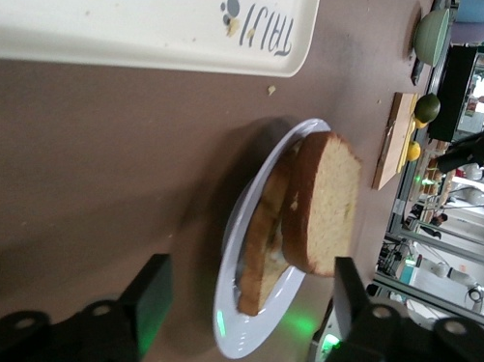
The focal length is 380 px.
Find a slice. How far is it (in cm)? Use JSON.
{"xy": [319, 205], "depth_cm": 27.1}
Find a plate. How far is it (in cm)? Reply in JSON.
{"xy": [240, 333], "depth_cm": 30.9}
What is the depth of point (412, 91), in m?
1.081
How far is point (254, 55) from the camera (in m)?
0.272
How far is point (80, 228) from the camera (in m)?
0.178
